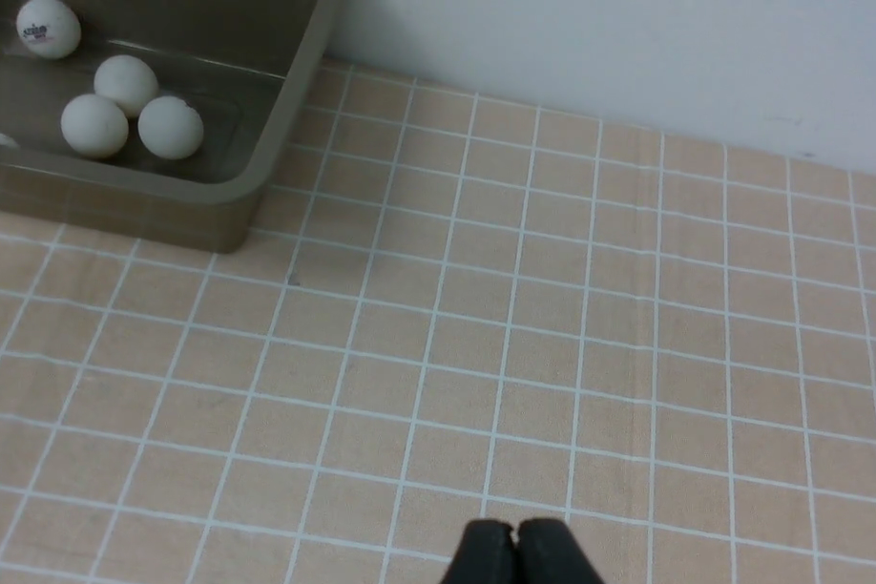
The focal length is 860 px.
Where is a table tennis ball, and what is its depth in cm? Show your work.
Pixel: (168, 125)
Opposite edges: (152, 152), (188, 106)
Apparent size = sqrt((188 - 152)^2 + (152 - 106)^2) = 58 px
Physical size ≈ 3.8 cm
Depth = focal length * physical size / apparent size = 860 * 3.8 / 58 = 56.3 cm
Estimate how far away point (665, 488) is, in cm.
50.3
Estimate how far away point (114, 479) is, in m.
0.47
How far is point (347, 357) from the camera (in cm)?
52.2
